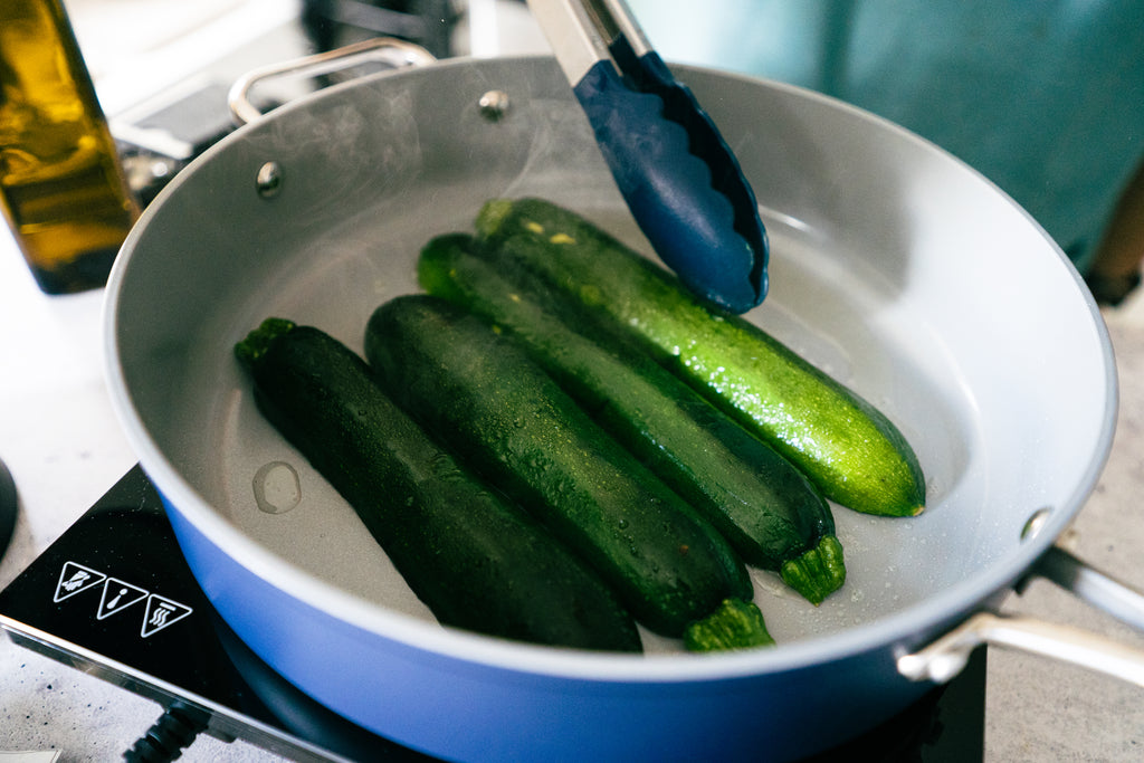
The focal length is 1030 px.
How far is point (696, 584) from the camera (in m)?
0.246
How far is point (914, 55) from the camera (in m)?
0.385
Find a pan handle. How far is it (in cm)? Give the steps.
Pixel: (325, 66)
Opposite edges: (227, 96), (423, 48)
Span in pixels = √((423 − 227)² + (96 − 48)²) = 202 px
Real span ≈ 6.7 cm
Depth = focal length × real span ÷ span in pixels = 1030 × 6.7 ÷ 202 = 34.2 cm
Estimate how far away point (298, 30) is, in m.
0.459
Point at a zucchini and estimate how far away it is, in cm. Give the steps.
Pixel: (714, 356)
Opposite edges: (487, 202), (923, 497)
Span in pixels = √((923 − 487)² + (497 − 202)²) = 526 px
Real span ≈ 15.6 cm
Depth = focal length × real span ÷ span in pixels = 1030 × 15.6 ÷ 526 = 30.5 cm
